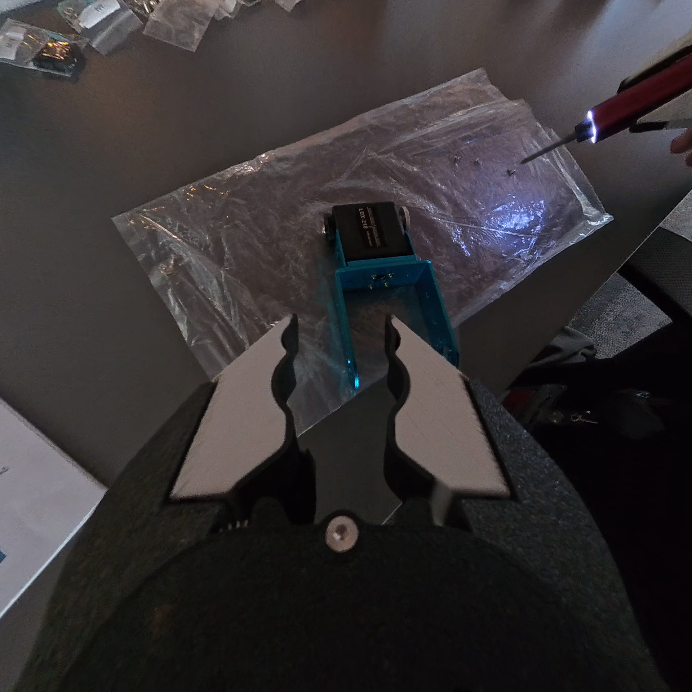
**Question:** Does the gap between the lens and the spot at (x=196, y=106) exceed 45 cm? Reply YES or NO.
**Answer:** NO

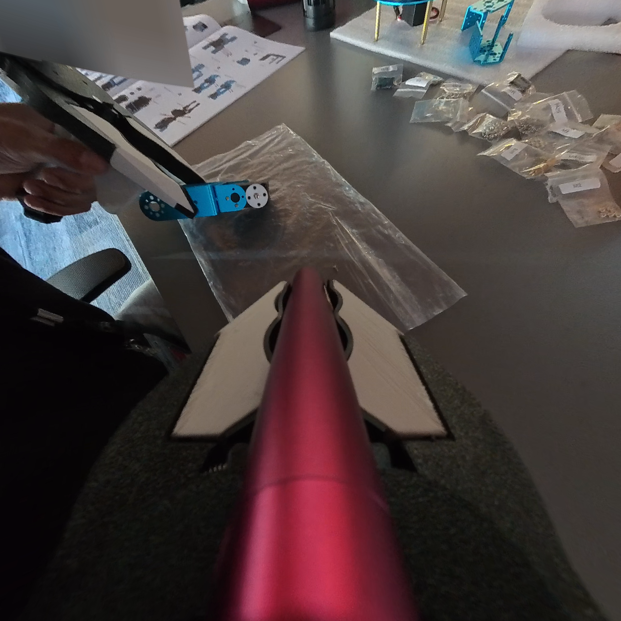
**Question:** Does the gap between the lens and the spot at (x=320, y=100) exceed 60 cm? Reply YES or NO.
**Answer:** NO

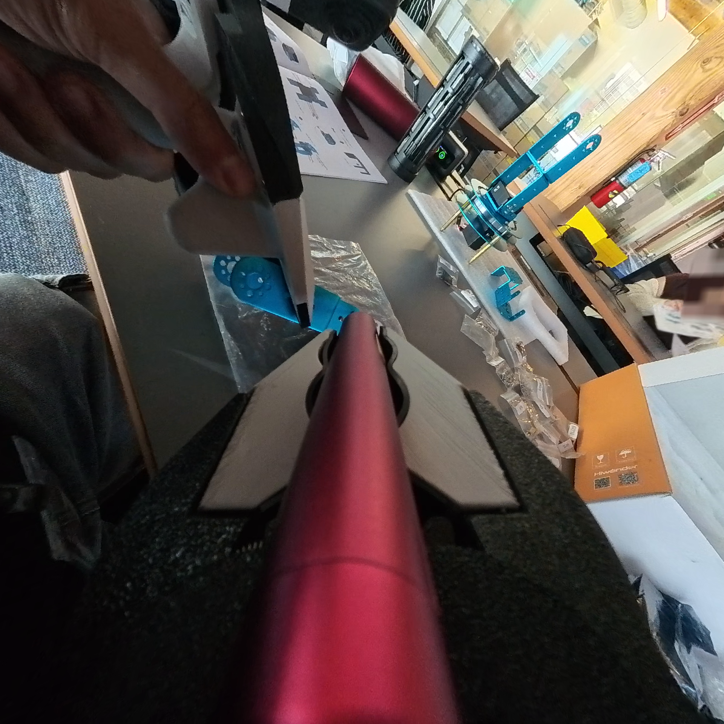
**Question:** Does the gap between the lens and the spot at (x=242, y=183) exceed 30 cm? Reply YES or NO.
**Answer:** NO

